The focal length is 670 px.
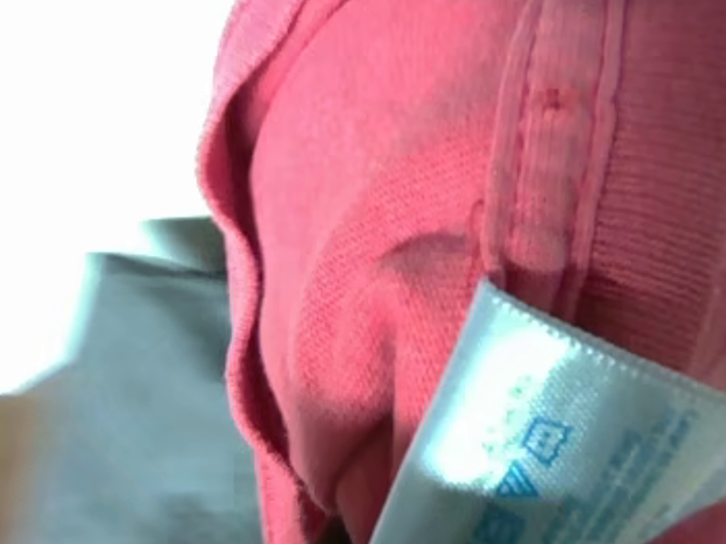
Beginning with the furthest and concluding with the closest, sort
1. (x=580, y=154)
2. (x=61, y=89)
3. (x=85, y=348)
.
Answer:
(x=85, y=348) > (x=61, y=89) > (x=580, y=154)

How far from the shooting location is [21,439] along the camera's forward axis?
727 mm

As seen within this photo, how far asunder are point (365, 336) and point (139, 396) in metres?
0.34

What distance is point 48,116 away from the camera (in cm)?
38.9

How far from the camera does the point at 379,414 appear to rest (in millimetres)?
88

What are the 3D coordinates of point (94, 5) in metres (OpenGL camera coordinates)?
(-0.125, 0.125, -0.327)

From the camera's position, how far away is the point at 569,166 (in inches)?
3.19

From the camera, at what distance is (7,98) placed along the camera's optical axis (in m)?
0.37

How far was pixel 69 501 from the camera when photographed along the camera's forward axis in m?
0.40

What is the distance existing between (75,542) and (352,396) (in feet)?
1.20

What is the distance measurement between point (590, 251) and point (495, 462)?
0.107 ft

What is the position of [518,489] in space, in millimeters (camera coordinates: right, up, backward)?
(14, -20, -59)

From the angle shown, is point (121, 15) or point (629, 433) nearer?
point (629, 433)

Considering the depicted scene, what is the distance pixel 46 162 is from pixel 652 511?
0.43 m

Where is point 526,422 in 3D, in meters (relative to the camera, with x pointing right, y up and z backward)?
(0.015, -0.013, -0.059)

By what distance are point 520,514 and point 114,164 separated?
1.378 feet

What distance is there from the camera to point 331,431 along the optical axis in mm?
92

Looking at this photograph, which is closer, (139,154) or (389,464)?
(389,464)

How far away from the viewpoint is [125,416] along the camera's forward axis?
400 mm

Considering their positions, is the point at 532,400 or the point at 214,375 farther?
the point at 214,375

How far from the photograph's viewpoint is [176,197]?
0.48 metres

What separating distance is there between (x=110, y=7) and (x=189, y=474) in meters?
0.25

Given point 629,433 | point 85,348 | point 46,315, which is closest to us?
point 629,433
